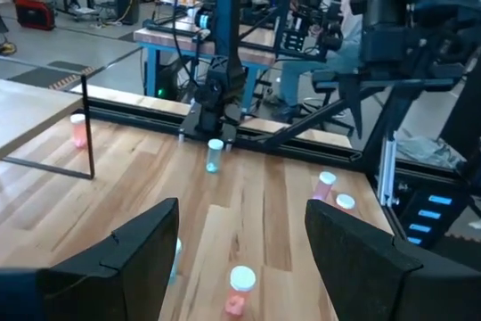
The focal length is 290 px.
Query: From the camera's viewpoint, would 'go left of the cap @ x=242, y=275' be a good hint for finding the pink bottle @ x=328, y=177?
A. yes
B. no
Result: B.
Query: If a text caption were centered exactly between the cap @ x=242, y=275 and the pink bottle @ x=328, y=177, on which side of the caption would the pink bottle @ x=328, y=177 be: right or left?
A. left
B. right
Result: B.
Query: When a scanner sweeps this picture from top to bottom, does it reach the pink bottle @ x=328, y=177 later than the cap @ x=242, y=275?
A. yes
B. no
Result: B.
Query: With y pointing up, when moving the mouse from the pink bottle @ x=328, y=177 to the cap @ x=242, y=275, is the vertical offset positive or negative?
A. negative
B. positive
Result: A.
